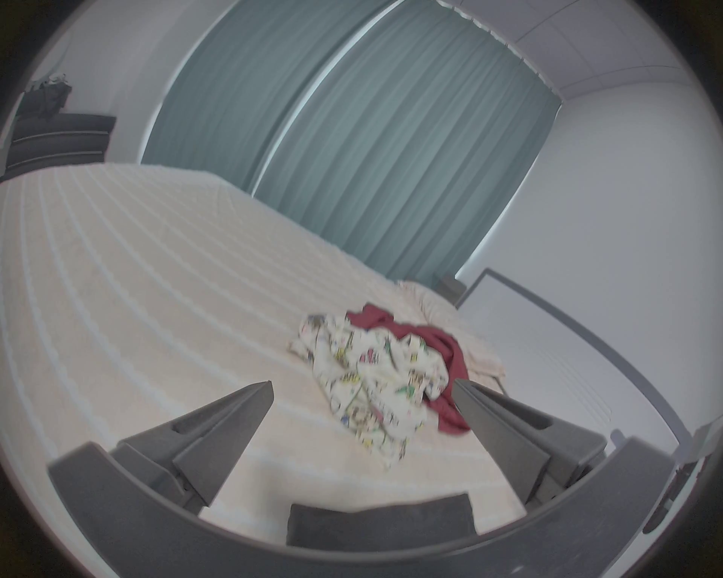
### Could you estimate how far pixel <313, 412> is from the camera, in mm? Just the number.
259

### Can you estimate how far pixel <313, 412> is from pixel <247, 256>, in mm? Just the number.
452

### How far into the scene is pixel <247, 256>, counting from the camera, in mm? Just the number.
510

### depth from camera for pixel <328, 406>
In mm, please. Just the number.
283

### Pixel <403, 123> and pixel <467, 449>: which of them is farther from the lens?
pixel <403, 123>

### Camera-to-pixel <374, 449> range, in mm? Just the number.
245

